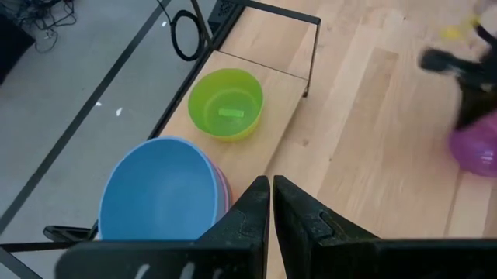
- I need to know whether the single green bowl seen at x=226, y=102 is less than 700 mm from the hand's fingertips.
- yes
